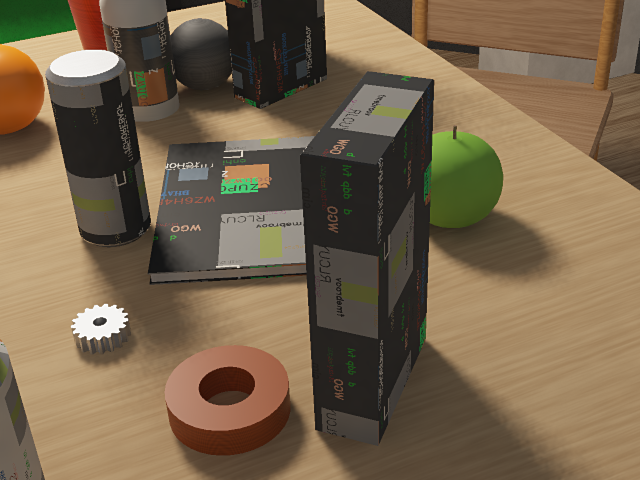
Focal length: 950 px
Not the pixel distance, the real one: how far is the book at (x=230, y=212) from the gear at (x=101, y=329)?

153 millimeters

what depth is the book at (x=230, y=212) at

702 millimeters

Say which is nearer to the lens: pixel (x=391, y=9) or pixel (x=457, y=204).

Pixel (x=457, y=204)

